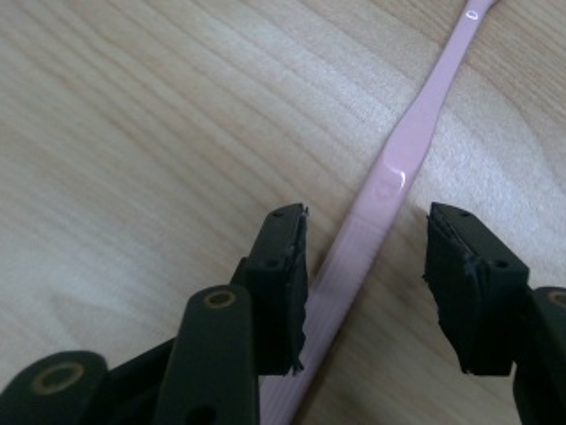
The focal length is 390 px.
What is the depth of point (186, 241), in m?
0.120
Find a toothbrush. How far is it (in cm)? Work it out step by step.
Pixel: (395, 169)
Opposite edges: (356, 200), (393, 218)
Span in pixels = sqrt((393 - 356)**2 + (218 - 200)**2) = 41 px
Actual span ~ 1.2 cm
Distance from the camera = focal length * actual span / span in pixels = 390 * 1.2 / 41 = 11.4 cm
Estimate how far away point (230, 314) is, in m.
0.065
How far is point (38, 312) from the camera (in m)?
0.123
